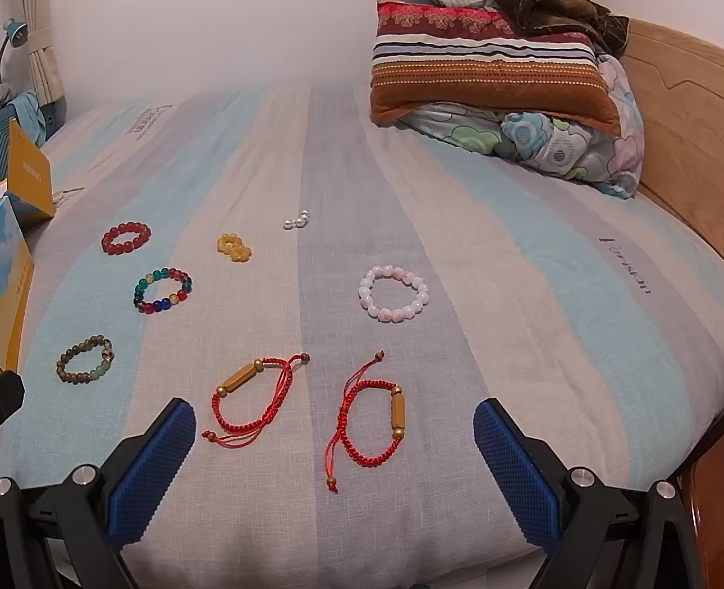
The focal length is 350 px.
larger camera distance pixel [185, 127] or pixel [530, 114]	pixel [185, 127]
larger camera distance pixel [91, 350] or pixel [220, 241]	pixel [220, 241]
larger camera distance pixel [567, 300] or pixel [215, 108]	pixel [215, 108]
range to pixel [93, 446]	18.8 cm
